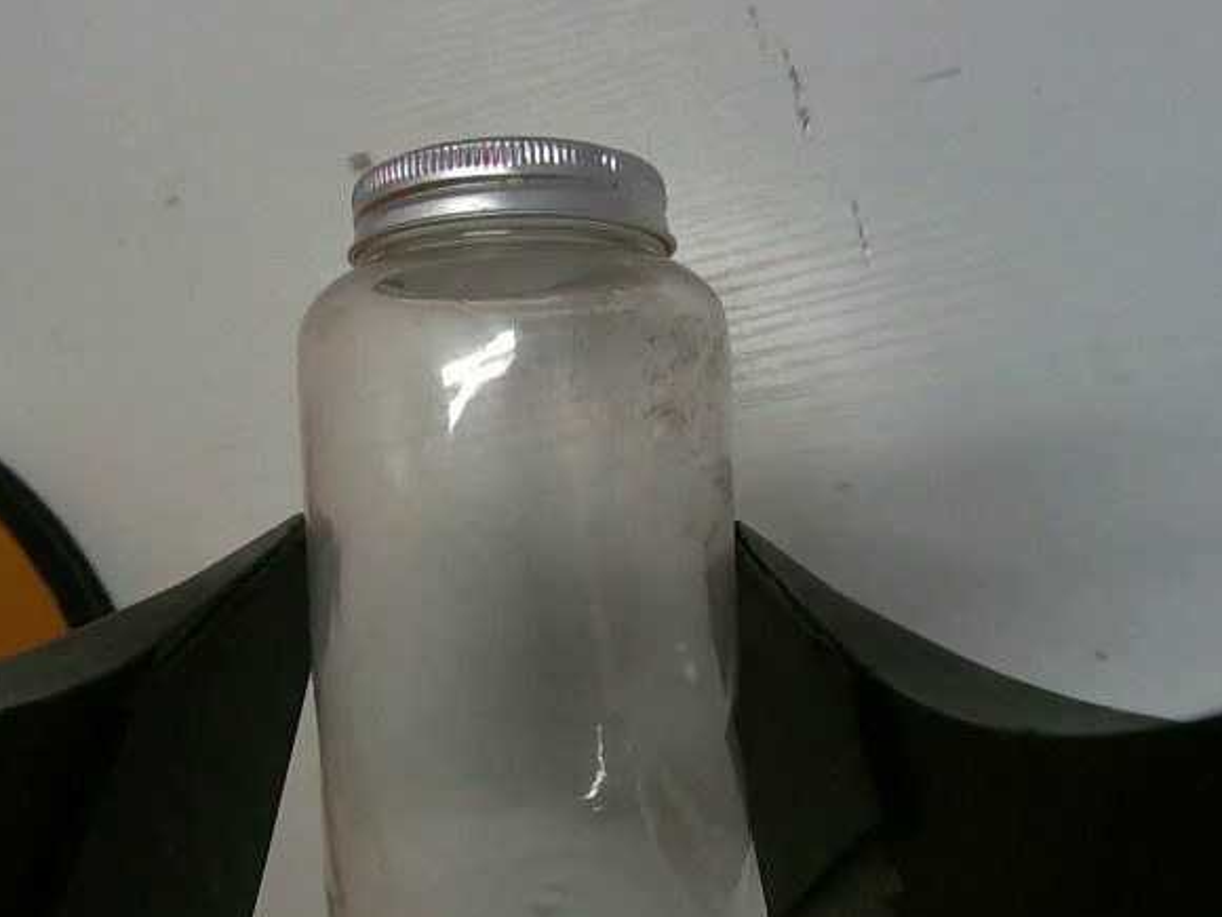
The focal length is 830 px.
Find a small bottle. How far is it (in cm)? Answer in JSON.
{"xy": [517, 363], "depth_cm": 10.7}
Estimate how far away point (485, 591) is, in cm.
10.7
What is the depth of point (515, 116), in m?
0.209
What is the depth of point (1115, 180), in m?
0.186
